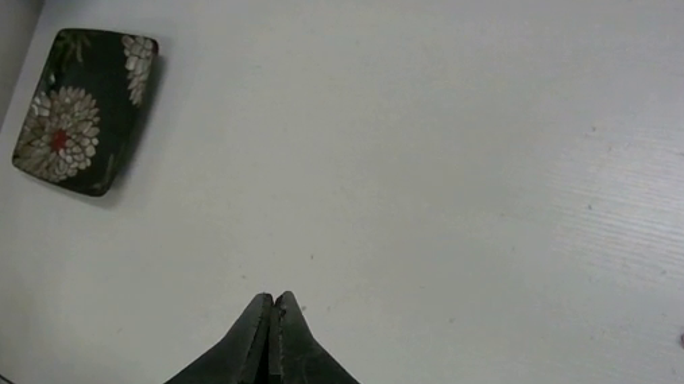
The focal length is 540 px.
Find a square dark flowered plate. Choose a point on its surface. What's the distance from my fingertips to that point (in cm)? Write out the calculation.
Where the fingertips would meet: pixel (275, 302), depth ≈ 14.9 cm
Square dark flowered plate: pixel (85, 113), depth ≈ 64.2 cm
Ahead = object depth - fingertip depth = 64.2 - 14.9 = 49.3 cm
Right of the fingertips ≈ -24.7 cm
Down from the fingertips ≈ -16.3 cm
Total distance = sqrt(ahead^2 + right^2 + down^2) = sqrt(49.3^2 + (-24.7)^2 + (-16.3)^2) = 57.5 cm
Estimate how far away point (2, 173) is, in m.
0.71
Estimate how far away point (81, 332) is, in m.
0.59
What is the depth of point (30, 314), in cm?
63.6
